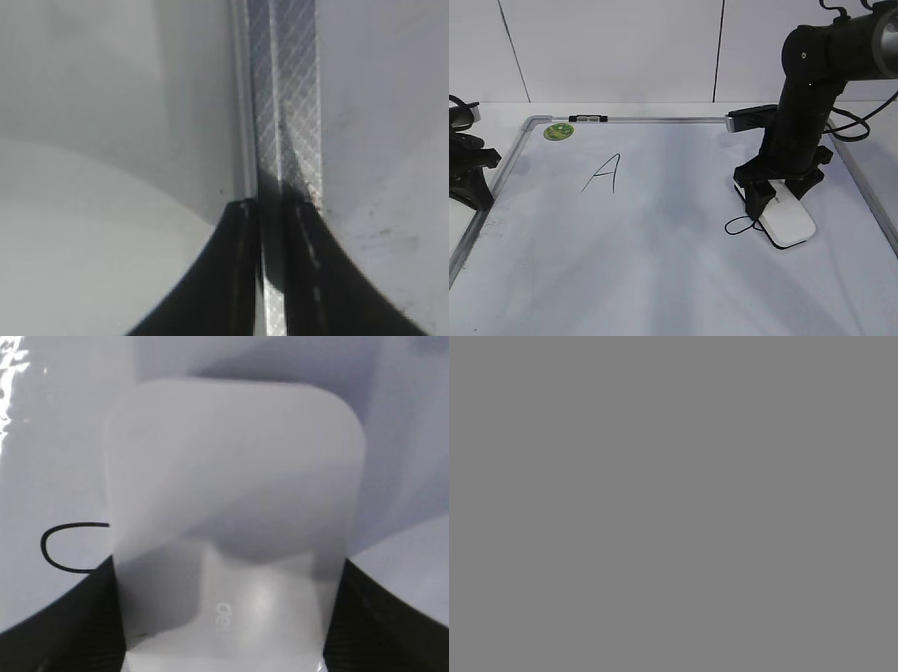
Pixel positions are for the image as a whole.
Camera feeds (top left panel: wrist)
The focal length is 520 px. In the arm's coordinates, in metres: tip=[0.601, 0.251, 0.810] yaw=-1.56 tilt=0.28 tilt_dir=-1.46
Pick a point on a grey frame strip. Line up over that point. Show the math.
Grey frame strip: at (281, 57)
Where the gripper would land: (271, 240)
Error right in the image ≈ 0.000 m
Error up in the image ≈ 0.044 m
Image right, in the arm's axes = (cos(yaw), sin(yaw)) = (cos(-1.56), sin(-1.56)) = (0.011, -1.000)
Image up, in the arm's axes = (-sin(yaw), cos(yaw)) = (1.000, 0.011)
Move = error right × image right + error up × image up = 0.000 × (0.011, -1.000) + 0.044 × (1.000, 0.011) = (0.044, 0.000) m
Goal = tip + move = (0.601, 0.251) + (0.044, 0.000) = (0.645, 0.251) m
Length of the move = √(0.044² + 0.000²) = 0.044 m
Lined up to begin with (within 0.02 m)? 0.044 ≥ 0.02, so no
